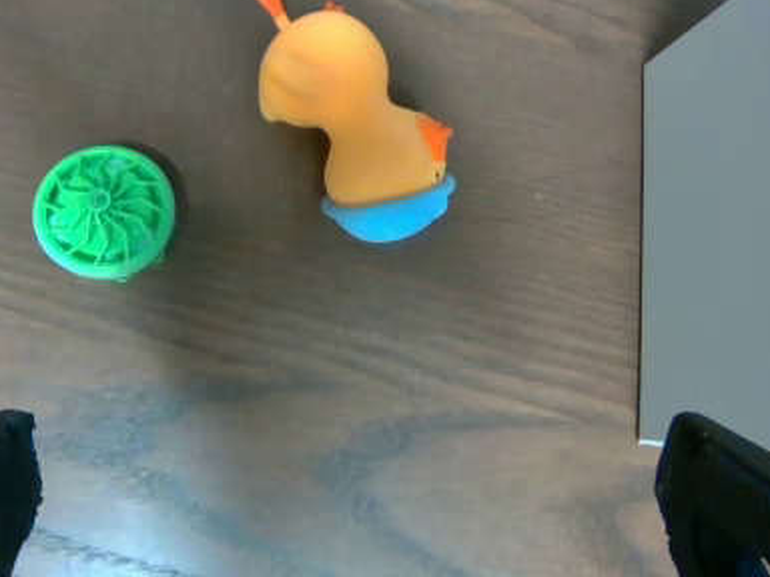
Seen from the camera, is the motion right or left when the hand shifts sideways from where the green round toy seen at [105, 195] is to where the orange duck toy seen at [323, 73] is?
Right.
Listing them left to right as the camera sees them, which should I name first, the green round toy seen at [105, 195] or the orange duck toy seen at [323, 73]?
The green round toy.
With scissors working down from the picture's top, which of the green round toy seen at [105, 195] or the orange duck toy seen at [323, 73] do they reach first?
The orange duck toy.
